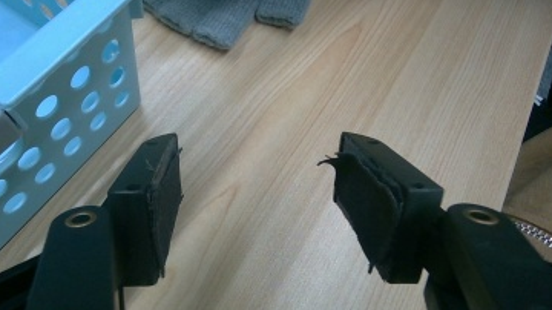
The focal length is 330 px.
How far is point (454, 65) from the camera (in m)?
0.218
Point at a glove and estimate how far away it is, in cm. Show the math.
Pixel: (207, 9)
Opposite edges: (155, 15), (304, 15)
Size in the image = 304 − 155 = 149 px
Actual size ≈ 8.9 cm
Depth = focal length × actual size ÷ size in the image = 330 × 8.9 ÷ 149 = 19.7 cm
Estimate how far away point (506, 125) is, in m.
0.204
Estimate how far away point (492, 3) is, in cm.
24.8
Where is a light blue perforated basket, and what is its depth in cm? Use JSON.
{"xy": [68, 98], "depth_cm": 11.6}
